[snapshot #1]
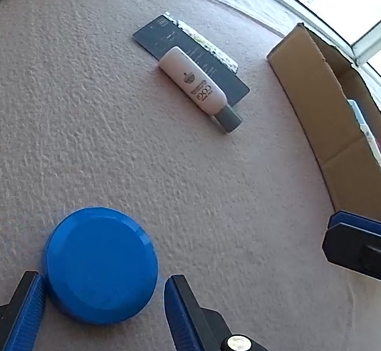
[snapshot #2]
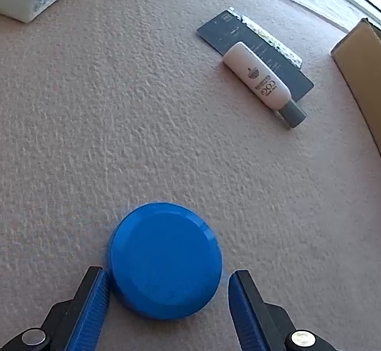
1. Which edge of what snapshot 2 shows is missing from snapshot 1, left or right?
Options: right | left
left
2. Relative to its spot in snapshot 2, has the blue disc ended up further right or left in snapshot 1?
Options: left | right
left
